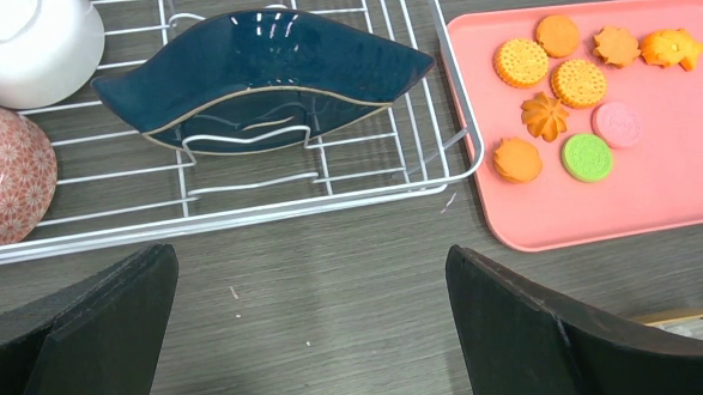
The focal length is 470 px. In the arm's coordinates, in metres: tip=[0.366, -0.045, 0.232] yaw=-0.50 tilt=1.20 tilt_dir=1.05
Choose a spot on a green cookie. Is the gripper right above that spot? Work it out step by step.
Green cookie: pixel (587, 155)
Where the gripper would land: (292, 313)
Offset right in the picture ≈ 0.249 m
Offset up in the picture ≈ 0.132 m
Picture right, in the arm's axes = (cos(yaw), sin(yaw)) = (cos(-0.50), sin(-0.50)) = (0.878, -0.479)
Picture up, in the arm's axes = (-sin(yaw), cos(yaw)) = (0.479, 0.878)
Move = offset right × picture right + offset up × picture up = 0.249 × (0.878, -0.479) + 0.132 × (0.479, 0.878) = (0.282, -0.003) m
Goal = tip + move = (0.366, -0.045) + (0.282, -0.003) = (0.648, -0.048) m
Distance to move = √(0.282² + (-0.003)²) = 0.282 m
Lined up (within 0.02 m)? 0.282 ≥ 0.02, so no
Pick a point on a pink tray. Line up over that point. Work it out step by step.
Pink tray: pixel (653, 187)
Where the gripper would land: (292, 313)
Offset right in the picture ≈ 0.312 m
Offset up in the picture ≈ 0.108 m
Picture right, in the arm's axes = (cos(yaw), sin(yaw)) = (cos(-0.50), sin(-0.50)) = (0.878, -0.479)
Picture up, in the arm's axes = (-sin(yaw), cos(yaw)) = (0.479, 0.878)
Move = offset right × picture right + offset up × picture up = 0.312 × (0.878, -0.479) + 0.108 × (0.479, 0.878) = (0.326, -0.055) m
Goal = tip + move = (0.366, -0.045) + (0.326, -0.055) = (0.692, -0.100) m
Distance to move = √(0.326² + (-0.055)²) = 0.331 m
Lined up before the move (within 0.02 m)? 0.331 ≥ 0.02, so no
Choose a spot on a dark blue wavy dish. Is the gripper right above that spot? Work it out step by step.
Dark blue wavy dish: pixel (243, 76)
Where the gripper would land: (292, 313)
Offset right in the picture ≈ -0.031 m
Offset up in the picture ≈ 0.114 m
Picture right, in the arm's axes = (cos(yaw), sin(yaw)) = (cos(-0.50), sin(-0.50)) = (0.878, -0.479)
Picture up, in the arm's axes = (-sin(yaw), cos(yaw)) = (0.479, 0.878)
Move = offset right × picture right + offset up × picture up = -0.031 × (0.878, -0.479) + 0.114 × (0.479, 0.878) = (0.027, 0.115) m
Goal = tip + move = (0.366, -0.045) + (0.027, 0.115) = (0.393, 0.070) m
Distance to move = √(0.027² + 0.115²) = 0.118 m
Lined up (within 0.02 m)? 0.118 ≥ 0.02, so no
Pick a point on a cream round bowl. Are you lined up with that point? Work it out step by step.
Cream round bowl: pixel (20, 31)
Where the gripper would land: (292, 313)
Offset right in the picture ≈ -0.185 m
Offset up in the picture ≈ 0.175 m
Picture right, in the arm's axes = (cos(yaw), sin(yaw)) = (cos(-0.50), sin(-0.50)) = (0.878, -0.479)
Picture up, in the arm's axes = (-sin(yaw), cos(yaw)) = (0.479, 0.878)
Move = offset right × picture right + offset up × picture up = -0.185 × (0.878, -0.479) + 0.175 × (0.479, 0.878) = (-0.079, 0.242) m
Goal = tip + move = (0.366, -0.045) + (-0.079, 0.242) = (0.287, 0.197) m
Distance to move = √((-0.079)² + 0.242²) = 0.255 m
Lined up (within 0.02 m)? 0.255 ≥ 0.02, so no
